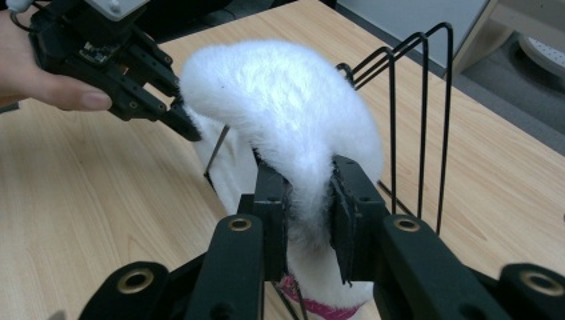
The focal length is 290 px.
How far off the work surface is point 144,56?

roughly 12.0 cm

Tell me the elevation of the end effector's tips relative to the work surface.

roughly 17.3 cm

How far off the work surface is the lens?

roughly 26.9 cm

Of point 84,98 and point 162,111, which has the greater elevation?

point 84,98

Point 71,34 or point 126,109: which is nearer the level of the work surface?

point 126,109

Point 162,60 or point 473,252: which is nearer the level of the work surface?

point 473,252

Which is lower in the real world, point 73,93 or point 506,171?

point 506,171

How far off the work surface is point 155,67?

roughly 11.3 cm

